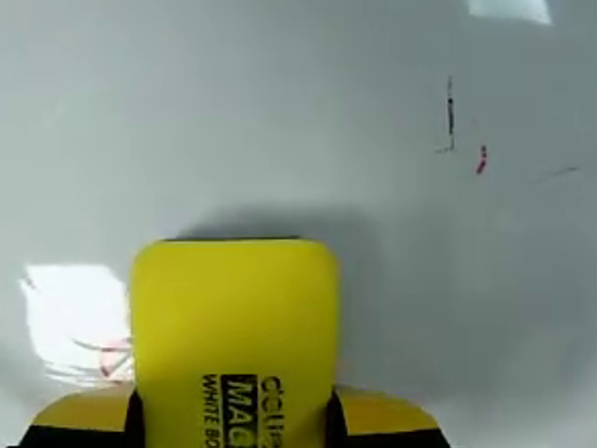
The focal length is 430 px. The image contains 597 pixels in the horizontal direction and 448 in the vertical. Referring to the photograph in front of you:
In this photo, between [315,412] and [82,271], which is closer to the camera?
[315,412]

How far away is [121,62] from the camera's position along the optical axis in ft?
0.40

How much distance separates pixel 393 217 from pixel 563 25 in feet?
0.35

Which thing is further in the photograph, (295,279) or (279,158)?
(279,158)

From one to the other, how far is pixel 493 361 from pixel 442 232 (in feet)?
0.16

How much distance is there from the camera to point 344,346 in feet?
0.41

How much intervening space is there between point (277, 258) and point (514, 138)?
0.09m

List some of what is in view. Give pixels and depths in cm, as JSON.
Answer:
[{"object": "red trace", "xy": [109, 359], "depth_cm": 12.3}, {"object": "eraser", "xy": [234, 399], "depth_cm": 9.1}]

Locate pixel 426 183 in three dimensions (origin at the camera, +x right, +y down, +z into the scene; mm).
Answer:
(39, -12, 128)

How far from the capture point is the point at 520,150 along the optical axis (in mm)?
130

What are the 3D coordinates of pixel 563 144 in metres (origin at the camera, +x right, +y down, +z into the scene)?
(0.095, -0.026, 0.131)

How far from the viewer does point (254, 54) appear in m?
0.12

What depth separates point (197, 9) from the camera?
124 mm

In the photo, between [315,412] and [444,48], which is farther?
[444,48]

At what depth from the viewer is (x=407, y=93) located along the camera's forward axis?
0.419 ft

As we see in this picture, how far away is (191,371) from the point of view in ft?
0.30

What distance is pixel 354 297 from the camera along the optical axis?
0.13 m

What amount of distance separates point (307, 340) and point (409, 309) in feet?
0.15
